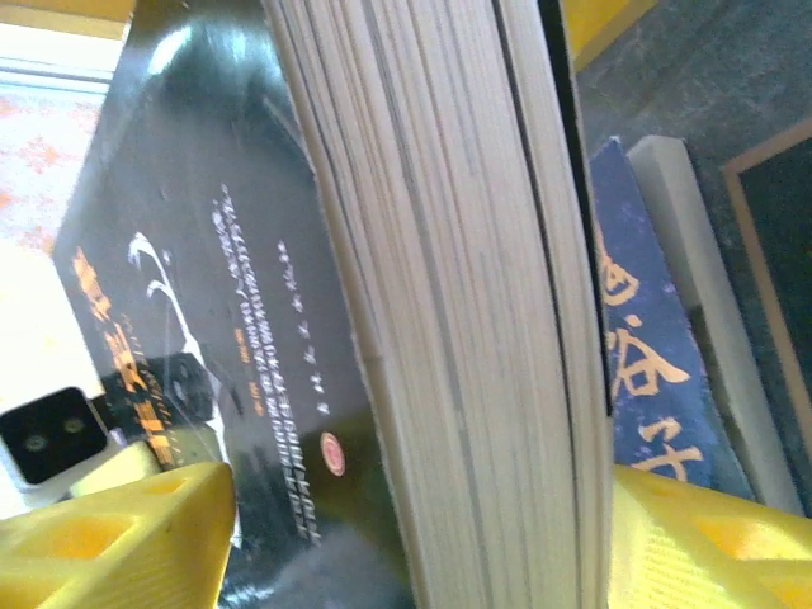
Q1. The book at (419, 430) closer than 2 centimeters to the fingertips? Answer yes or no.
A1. no

